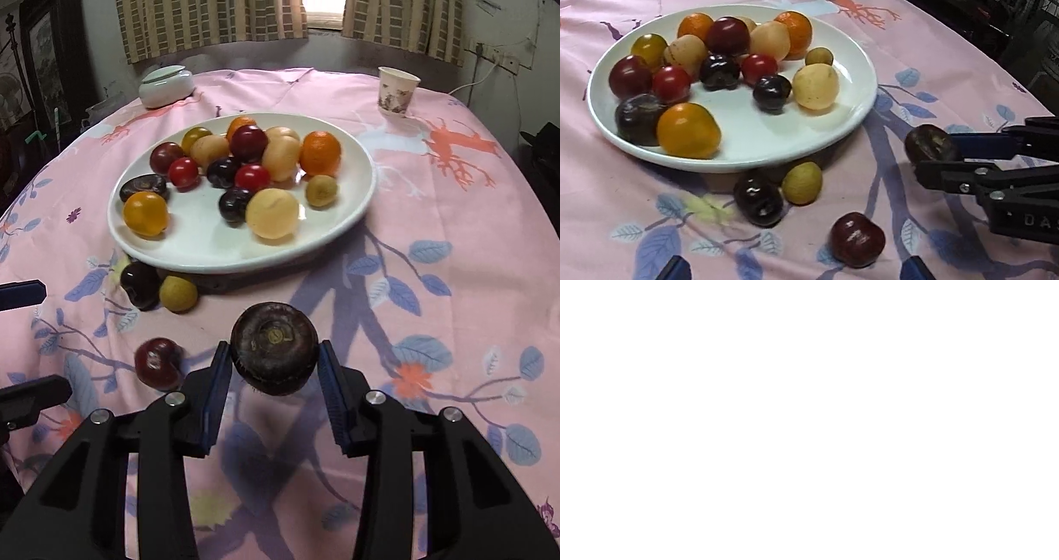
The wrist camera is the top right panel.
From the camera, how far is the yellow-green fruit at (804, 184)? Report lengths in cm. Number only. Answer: 18.9
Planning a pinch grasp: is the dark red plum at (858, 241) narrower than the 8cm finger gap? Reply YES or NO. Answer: YES
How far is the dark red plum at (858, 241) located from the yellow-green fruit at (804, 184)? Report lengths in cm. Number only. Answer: 4.9
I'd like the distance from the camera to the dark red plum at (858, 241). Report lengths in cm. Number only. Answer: 16.5
